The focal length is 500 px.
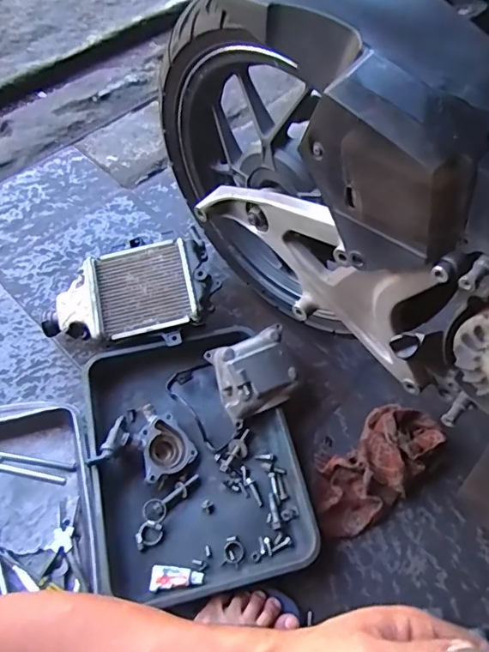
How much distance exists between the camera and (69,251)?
91.9cm

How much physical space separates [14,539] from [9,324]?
34.5 centimetres

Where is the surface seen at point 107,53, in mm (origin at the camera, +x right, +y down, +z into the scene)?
(-358, -712, 1313)

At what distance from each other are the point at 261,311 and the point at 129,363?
23.6 centimetres

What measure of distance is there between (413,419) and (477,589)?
230 mm

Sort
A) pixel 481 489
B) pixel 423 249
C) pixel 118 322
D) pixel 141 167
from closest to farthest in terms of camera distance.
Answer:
pixel 423 249 < pixel 481 489 < pixel 118 322 < pixel 141 167

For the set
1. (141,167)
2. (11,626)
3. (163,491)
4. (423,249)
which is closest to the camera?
(11,626)

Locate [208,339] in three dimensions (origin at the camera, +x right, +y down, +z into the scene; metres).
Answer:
(-0.057, 0.021, 0.804)

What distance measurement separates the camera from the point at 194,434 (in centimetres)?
74.2

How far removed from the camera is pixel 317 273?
0.617m

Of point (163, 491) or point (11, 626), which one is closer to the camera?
point (11, 626)

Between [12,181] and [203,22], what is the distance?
2.019ft

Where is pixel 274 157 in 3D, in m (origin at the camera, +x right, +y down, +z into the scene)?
(0.037, -0.206, 0.613)

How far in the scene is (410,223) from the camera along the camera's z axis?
1.358 ft

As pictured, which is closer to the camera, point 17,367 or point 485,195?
point 485,195

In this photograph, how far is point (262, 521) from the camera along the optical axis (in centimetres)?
68.3

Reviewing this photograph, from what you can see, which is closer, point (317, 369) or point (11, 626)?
point (11, 626)

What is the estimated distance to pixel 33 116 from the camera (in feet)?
3.787

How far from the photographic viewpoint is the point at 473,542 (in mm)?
682

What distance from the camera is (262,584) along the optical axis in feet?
2.068

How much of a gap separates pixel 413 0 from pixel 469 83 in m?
0.109

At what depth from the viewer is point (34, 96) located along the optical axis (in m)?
1.237

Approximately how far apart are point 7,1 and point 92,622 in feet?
5.377
